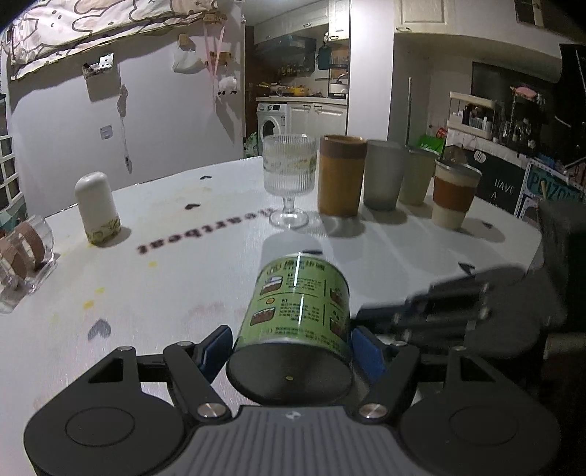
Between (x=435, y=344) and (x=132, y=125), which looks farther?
(x=132, y=125)

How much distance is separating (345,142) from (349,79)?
1.94 meters

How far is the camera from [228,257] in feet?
1.05

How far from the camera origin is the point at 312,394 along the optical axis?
132 mm

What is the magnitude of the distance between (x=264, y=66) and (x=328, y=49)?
3.214 ft

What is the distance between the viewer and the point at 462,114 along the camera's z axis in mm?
1248

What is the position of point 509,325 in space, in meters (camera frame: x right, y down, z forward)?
(0.119, 0.032, 0.112)

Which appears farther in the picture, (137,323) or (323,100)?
(323,100)

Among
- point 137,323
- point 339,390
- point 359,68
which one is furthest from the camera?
point 359,68

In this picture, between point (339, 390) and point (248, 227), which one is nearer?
point (339, 390)

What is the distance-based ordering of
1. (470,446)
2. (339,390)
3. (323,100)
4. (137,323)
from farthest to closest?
(323,100), (137,323), (339,390), (470,446)

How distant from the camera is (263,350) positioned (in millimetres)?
120

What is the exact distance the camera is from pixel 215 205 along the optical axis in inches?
17.63

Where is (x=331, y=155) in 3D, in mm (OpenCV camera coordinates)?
(55, -158, 361)

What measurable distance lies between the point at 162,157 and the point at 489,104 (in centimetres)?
180.2

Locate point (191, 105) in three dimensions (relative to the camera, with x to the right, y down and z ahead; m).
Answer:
(-0.453, -0.728, 1.017)

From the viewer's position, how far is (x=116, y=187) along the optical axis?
101.1 cm

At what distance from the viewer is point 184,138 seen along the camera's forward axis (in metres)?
1.08

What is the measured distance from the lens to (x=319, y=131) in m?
2.25

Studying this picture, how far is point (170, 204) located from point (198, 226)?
4.70 inches

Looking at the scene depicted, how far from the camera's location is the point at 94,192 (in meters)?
0.32

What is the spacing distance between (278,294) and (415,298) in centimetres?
11.4

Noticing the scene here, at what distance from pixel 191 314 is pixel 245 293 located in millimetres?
58
